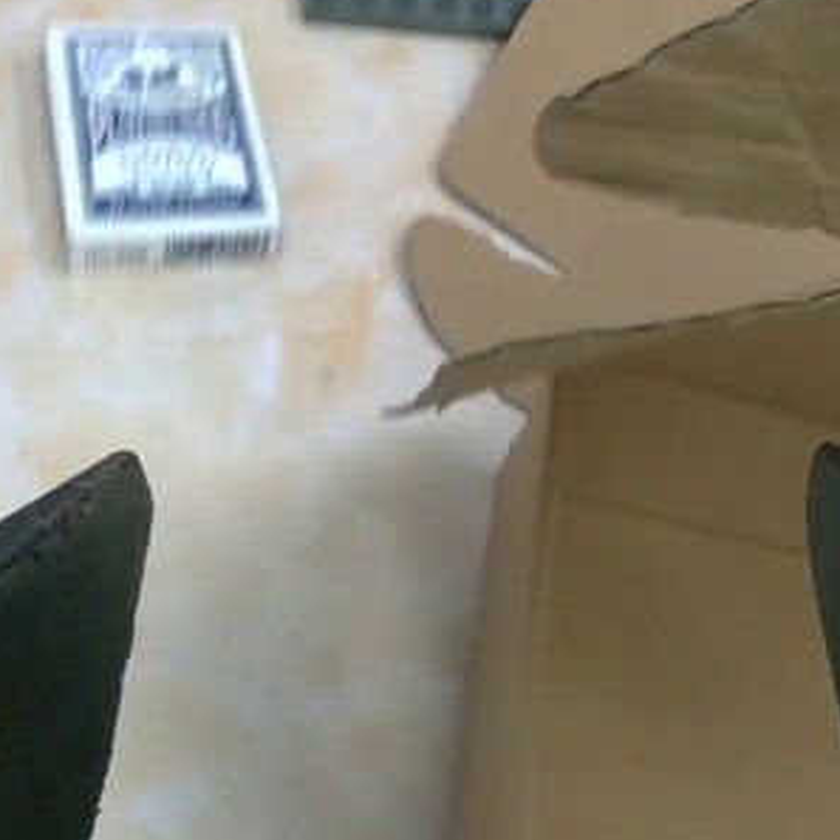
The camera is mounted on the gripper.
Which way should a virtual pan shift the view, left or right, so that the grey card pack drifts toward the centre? left
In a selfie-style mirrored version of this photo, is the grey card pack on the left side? no
